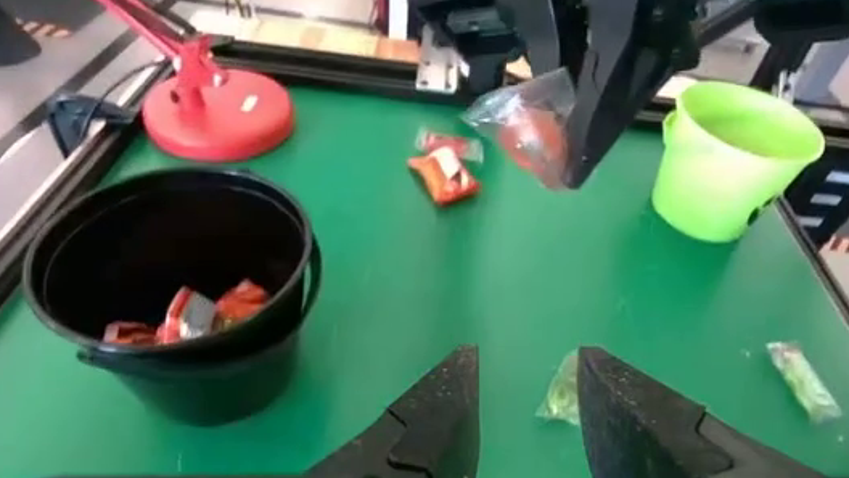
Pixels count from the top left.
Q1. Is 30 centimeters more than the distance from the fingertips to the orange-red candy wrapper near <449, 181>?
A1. nope

